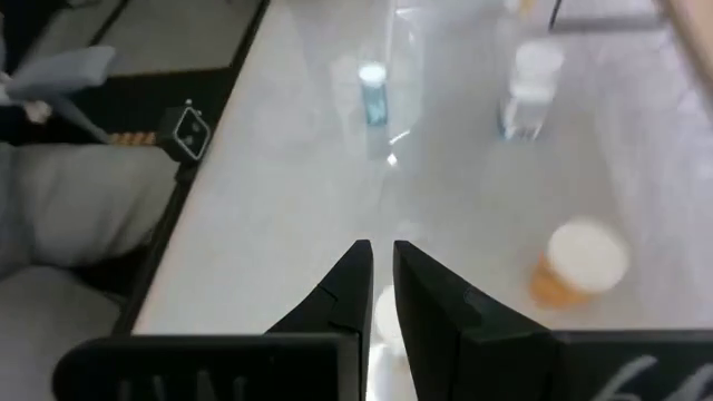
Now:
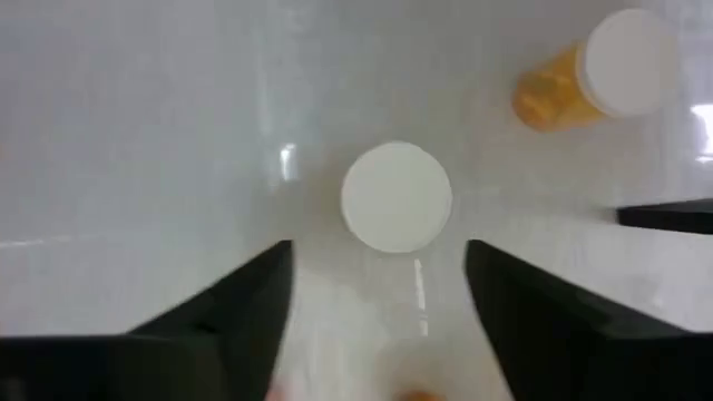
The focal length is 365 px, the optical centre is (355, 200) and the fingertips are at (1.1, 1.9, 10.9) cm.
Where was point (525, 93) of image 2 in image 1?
[539, 276]
